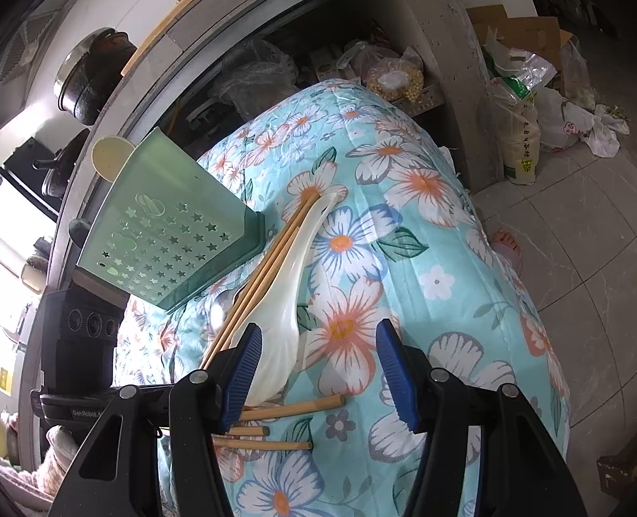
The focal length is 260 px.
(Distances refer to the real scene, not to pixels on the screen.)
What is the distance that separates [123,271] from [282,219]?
18.8 cm

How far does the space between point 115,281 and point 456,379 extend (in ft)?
1.067

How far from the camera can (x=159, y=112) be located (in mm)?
382

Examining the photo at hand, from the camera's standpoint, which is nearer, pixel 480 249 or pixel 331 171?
pixel 480 249

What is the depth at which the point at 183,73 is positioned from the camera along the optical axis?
331mm

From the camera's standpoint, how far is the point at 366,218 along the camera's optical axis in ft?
0.538

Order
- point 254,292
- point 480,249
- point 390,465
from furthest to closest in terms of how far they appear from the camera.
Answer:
point 254,292 → point 480,249 → point 390,465

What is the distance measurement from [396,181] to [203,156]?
41.9cm

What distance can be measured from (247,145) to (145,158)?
0.712 ft

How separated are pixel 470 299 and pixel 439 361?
3.4cm

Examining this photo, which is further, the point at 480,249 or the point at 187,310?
the point at 187,310

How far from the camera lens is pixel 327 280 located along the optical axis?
163 mm

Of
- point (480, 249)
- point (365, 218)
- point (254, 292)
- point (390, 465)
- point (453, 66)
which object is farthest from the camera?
point (453, 66)

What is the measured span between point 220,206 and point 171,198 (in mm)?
46

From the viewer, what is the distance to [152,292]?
0.256m

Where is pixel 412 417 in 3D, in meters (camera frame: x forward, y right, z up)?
(0.064, 0.029, -0.049)

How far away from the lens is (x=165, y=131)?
0.756 metres

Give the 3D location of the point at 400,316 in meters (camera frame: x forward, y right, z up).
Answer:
(0.126, 0.043, -0.030)

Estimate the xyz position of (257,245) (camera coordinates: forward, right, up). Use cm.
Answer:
(23.1, -5.6, 1.2)

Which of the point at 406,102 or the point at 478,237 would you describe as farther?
the point at 406,102

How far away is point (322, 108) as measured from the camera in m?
0.290

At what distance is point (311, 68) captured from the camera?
59.9cm

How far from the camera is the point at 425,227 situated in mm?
140
